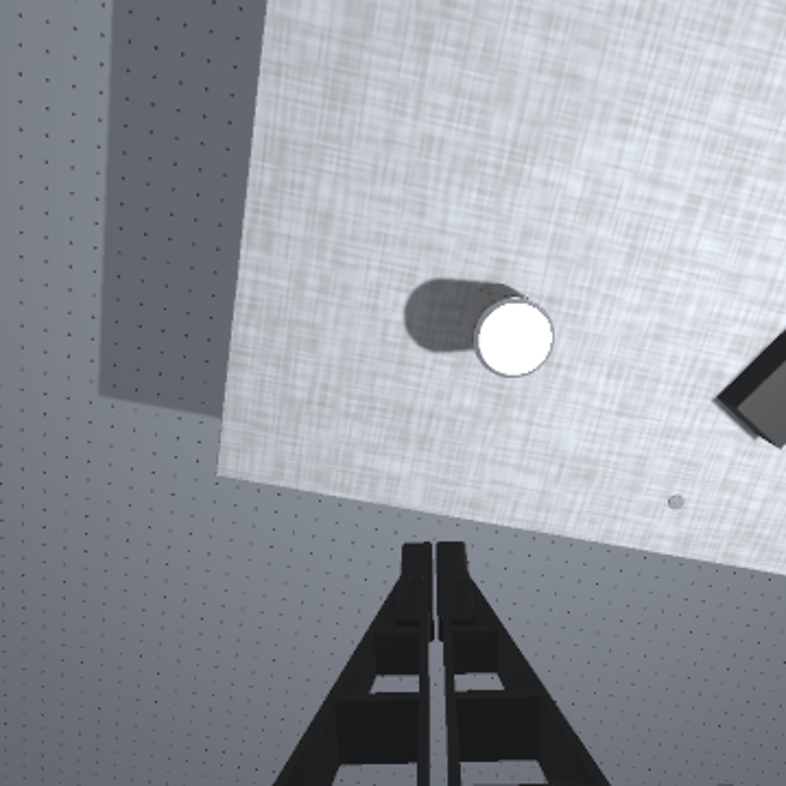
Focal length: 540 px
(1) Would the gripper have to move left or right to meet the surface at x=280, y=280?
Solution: Left.
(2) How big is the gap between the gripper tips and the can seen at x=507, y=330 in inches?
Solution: 12 inches.
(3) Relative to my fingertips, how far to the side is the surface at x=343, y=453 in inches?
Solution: Left 4 inches.
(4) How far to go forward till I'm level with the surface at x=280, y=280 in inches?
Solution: 16 inches.
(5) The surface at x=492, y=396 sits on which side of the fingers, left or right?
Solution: Right.
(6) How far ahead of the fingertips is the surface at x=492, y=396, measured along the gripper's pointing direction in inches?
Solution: 16 inches.
